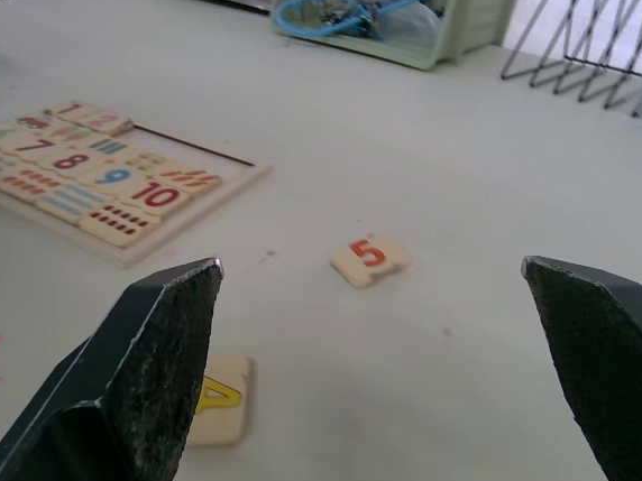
- sensor-to-spot at pixel (x=427, y=64) distance: 50 centimetres
- depth at the spot at pixel (x=108, y=247): 22 centimetres
- range to the spot at pixel (x=231, y=195): 27 centimetres
